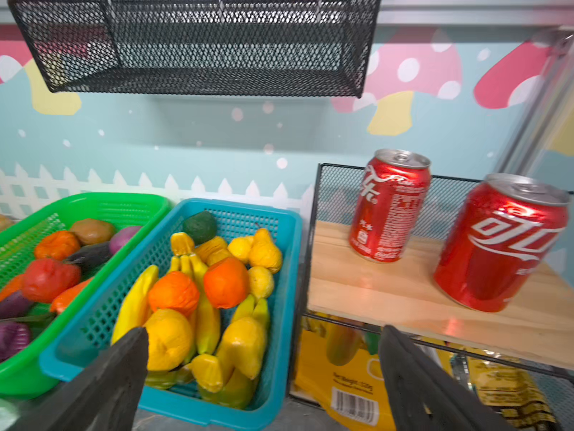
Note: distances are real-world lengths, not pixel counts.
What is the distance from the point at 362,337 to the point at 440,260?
121mm

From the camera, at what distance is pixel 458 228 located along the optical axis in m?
0.25

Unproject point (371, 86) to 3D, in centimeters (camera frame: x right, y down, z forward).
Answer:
(13.8, -20.2, 41.2)

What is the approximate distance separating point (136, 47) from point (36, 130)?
1.039 ft

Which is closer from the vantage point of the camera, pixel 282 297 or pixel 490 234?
pixel 490 234

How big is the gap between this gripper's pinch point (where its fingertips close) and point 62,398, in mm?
60

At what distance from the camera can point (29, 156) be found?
0.48m

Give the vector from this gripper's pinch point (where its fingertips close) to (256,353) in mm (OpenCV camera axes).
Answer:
(-28, 111, 204)

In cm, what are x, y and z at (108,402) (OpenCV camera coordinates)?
(-5.6, 5.5, 7.2)

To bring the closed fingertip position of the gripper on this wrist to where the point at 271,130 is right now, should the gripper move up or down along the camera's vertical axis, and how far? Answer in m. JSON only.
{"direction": "up", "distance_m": 0.198}

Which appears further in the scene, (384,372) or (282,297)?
(282,297)

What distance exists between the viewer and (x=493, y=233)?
0.727 ft

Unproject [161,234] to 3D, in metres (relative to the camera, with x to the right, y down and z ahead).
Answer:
(-0.229, 0.032, 0.418)

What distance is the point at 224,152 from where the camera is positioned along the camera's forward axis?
0.47 m

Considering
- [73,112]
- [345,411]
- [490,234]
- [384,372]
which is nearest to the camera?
[384,372]

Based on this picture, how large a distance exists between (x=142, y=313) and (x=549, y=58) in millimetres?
686

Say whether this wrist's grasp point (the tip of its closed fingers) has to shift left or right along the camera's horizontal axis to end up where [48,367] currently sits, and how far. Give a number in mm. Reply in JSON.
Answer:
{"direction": "left", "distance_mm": 230}

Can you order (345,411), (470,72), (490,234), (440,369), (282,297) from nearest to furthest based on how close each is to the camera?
(440,369) < (490,234) < (345,411) < (282,297) < (470,72)

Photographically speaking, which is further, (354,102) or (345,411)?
(354,102)

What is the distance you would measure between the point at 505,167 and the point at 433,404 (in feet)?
1.72

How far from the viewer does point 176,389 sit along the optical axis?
0.31 m

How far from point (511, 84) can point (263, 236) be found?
0.47m

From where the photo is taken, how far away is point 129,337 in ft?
0.27

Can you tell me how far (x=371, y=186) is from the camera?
267 millimetres

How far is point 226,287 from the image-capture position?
358mm

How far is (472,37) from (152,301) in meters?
0.59

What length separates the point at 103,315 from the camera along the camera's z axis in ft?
0.98
